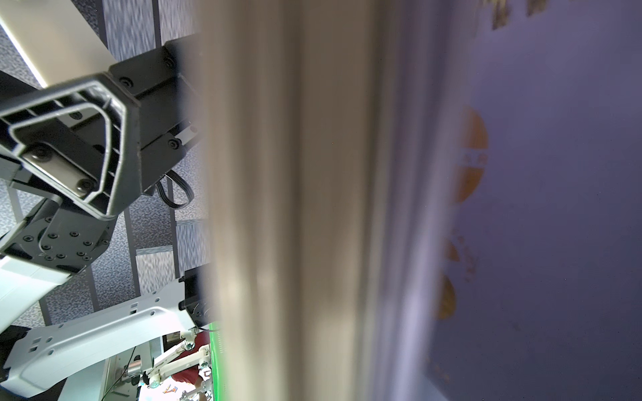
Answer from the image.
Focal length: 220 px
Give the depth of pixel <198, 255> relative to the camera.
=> around 65.8 centimetres
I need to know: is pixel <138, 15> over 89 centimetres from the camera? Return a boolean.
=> false
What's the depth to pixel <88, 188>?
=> around 12.2 centimetres
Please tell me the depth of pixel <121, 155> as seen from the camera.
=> around 11.2 centimetres
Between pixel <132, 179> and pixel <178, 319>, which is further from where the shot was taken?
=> pixel <178, 319>
